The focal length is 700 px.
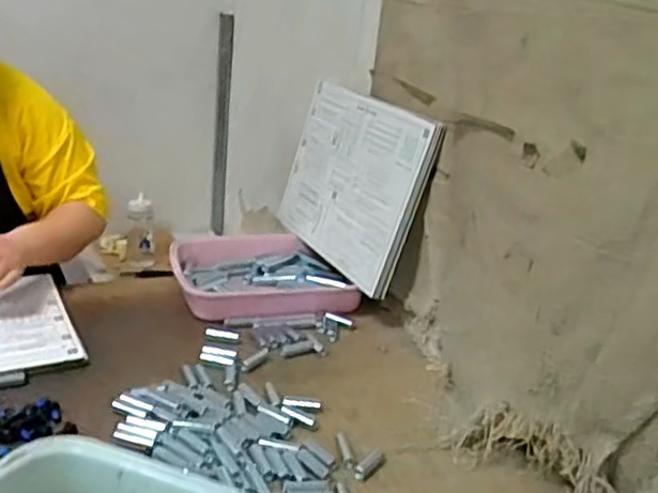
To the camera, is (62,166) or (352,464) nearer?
(352,464)

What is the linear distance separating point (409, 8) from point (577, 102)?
487 millimetres

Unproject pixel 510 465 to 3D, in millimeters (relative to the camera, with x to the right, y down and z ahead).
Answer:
(220, 266, 846)

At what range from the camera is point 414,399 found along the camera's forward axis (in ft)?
3.135

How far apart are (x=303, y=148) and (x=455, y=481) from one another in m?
0.768

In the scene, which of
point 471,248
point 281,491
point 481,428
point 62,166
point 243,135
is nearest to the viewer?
point 281,491

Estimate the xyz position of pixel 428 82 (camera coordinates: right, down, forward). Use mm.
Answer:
(156, -257, 1097)

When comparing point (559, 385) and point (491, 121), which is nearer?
point (559, 385)

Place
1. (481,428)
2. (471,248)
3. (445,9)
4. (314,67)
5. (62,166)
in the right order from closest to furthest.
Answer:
(481,428)
(471,248)
(445,9)
(62,166)
(314,67)

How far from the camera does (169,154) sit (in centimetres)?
223.5

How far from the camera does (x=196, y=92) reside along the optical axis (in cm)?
217.8

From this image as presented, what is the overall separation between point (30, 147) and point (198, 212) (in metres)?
1.081

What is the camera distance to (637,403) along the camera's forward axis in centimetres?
69.2

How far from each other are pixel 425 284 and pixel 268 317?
258mm

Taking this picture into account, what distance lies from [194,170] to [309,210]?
3.323 feet

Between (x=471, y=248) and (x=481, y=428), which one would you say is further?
(x=471, y=248)

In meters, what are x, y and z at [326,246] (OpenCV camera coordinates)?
(-0.004, 0.000, 1.256)

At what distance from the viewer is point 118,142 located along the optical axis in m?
2.240

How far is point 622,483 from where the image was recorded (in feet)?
2.447

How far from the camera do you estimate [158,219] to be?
2.255 meters

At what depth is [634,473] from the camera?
0.733 metres

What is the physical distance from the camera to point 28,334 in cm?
100.2

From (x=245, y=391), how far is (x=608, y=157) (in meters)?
0.534
